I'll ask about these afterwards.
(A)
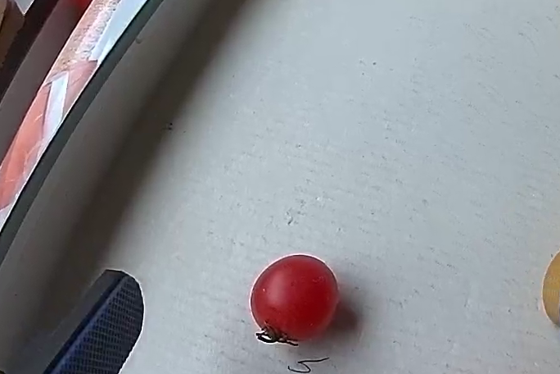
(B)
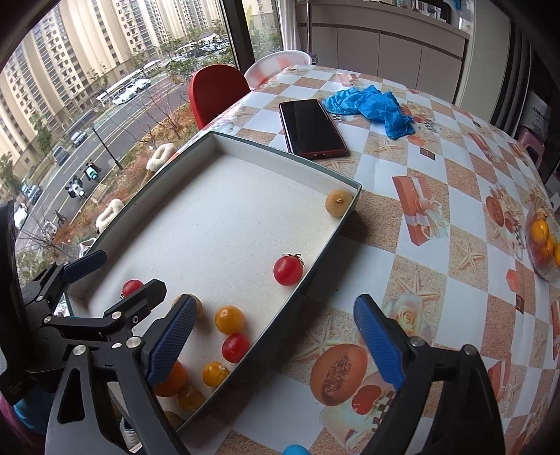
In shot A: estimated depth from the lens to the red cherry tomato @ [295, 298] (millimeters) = 125
